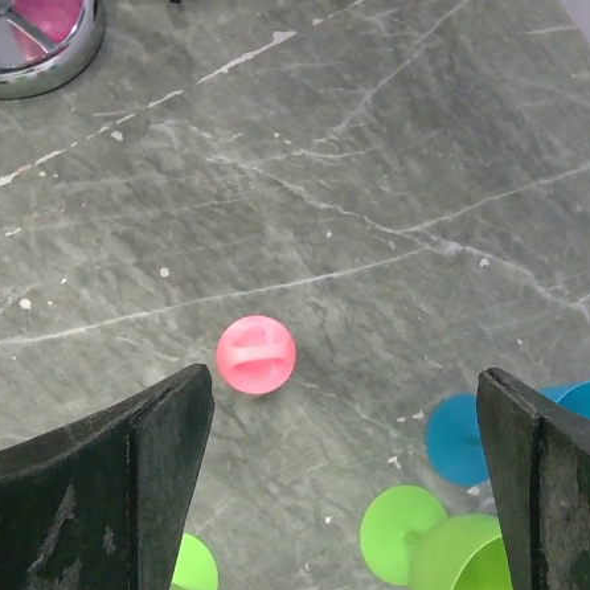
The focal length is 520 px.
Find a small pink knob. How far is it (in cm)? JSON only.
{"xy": [255, 349], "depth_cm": 26.7}
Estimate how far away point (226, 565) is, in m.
0.367
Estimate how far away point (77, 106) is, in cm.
38.9
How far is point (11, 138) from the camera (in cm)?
37.3
